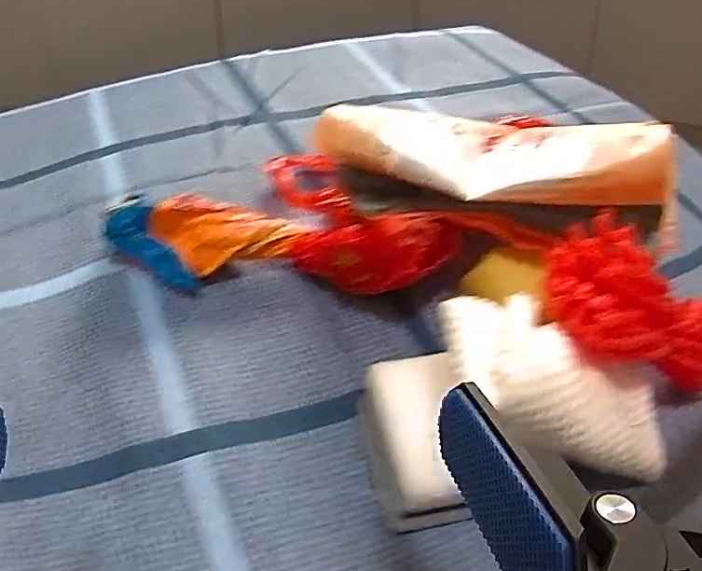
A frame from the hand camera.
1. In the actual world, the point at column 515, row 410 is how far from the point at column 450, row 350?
Estimated: 2.9 centimeters.
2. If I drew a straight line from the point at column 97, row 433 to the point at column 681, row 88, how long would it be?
Roughly 150.5 centimeters.
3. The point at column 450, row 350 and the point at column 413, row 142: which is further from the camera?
The point at column 413, row 142 is farther.
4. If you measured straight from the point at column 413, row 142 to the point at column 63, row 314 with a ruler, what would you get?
The distance is about 17.2 centimeters.
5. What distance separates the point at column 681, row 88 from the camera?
Roughly 123.0 centimeters.
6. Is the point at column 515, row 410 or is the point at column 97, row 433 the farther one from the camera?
The point at column 97, row 433 is farther.
